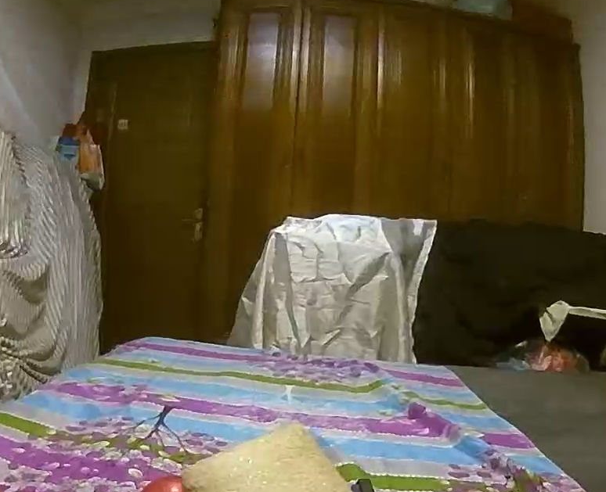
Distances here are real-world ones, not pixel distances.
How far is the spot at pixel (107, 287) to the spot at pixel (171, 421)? 2.20 m
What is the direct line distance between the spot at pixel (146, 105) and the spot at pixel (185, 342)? 1.97 m
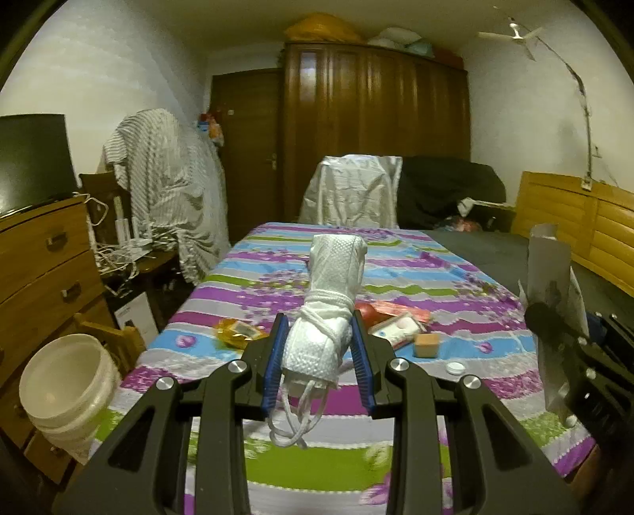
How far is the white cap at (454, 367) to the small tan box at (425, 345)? 0.07 m
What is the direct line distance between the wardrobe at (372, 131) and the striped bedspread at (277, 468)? 2.30 m
